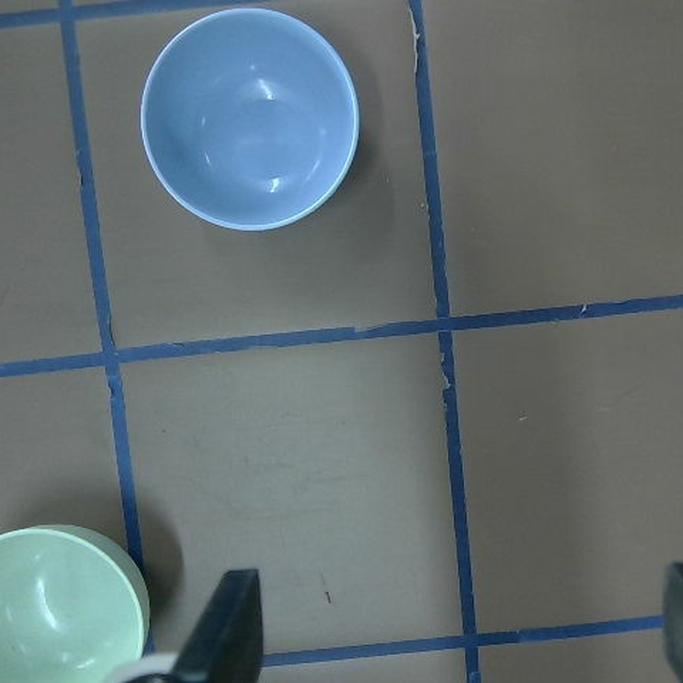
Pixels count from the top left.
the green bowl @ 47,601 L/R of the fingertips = left
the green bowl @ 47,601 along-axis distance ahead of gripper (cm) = 30
